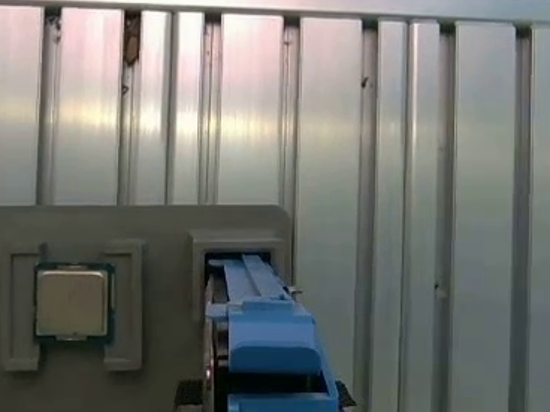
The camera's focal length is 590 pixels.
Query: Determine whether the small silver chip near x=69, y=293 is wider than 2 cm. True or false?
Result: True.
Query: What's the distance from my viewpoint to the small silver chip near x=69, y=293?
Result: About 26.9 cm.
